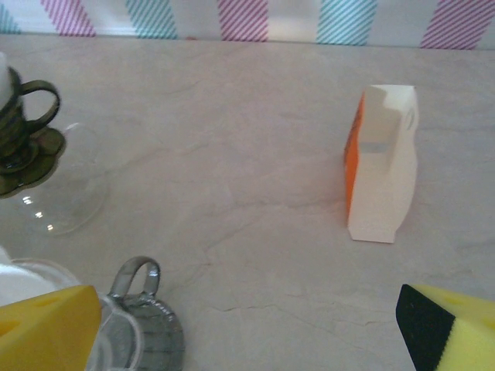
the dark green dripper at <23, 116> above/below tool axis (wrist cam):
0.01 metres up
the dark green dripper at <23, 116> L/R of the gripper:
left
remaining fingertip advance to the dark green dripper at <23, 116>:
0.20 metres
